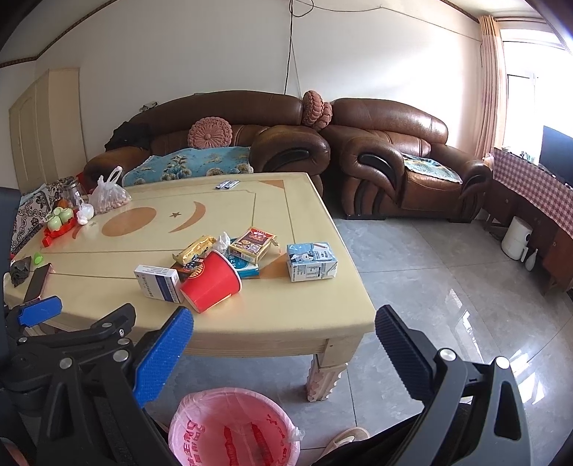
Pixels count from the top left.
**Question:** From the camera, how far is the grey tiled floor at (452, 319) in m? Round it. Tell me briefly.
**Answer:** From the lens, the grey tiled floor at (452, 319) is about 0.8 meters away.

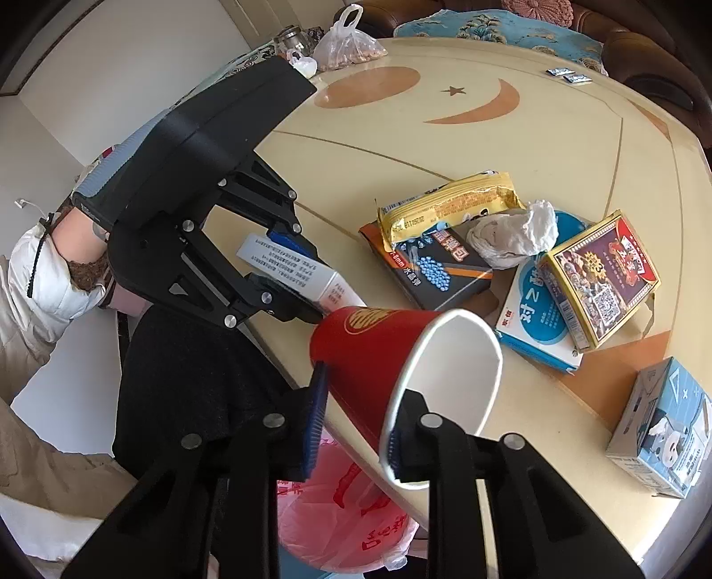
**Question:** From the camera, how far is the pink bag at (356, 525) in m? Round it. Tell me briefly.
**Answer:** From the lens, the pink bag at (356, 525) is about 0.4 meters away.

